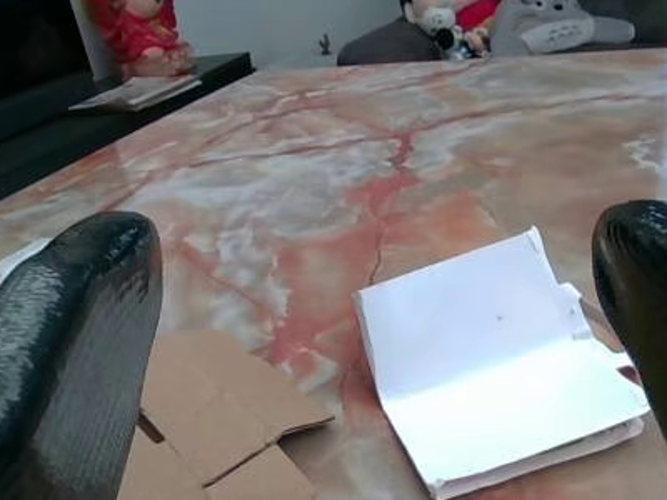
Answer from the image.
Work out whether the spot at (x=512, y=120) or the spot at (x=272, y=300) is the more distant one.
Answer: spot at (x=512, y=120)
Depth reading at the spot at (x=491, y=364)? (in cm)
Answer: 27.4
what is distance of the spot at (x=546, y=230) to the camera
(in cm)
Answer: 39.5
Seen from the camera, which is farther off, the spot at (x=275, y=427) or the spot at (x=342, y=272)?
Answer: spot at (x=342, y=272)
